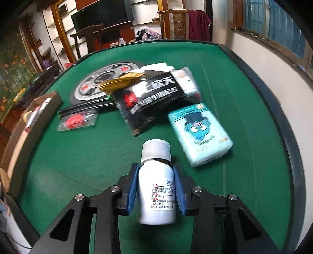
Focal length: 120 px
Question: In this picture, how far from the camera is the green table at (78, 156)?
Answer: I'd estimate 14.5cm.

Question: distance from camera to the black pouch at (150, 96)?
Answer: The camera is 14.0cm from the black pouch at (150, 96).

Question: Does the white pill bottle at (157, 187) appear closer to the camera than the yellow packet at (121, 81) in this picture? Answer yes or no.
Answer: Yes.

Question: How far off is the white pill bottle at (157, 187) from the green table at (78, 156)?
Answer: 12.6cm or so.

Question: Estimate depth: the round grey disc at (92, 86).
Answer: Depth: 25.5cm.

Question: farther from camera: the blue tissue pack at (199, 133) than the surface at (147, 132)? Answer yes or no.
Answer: No.

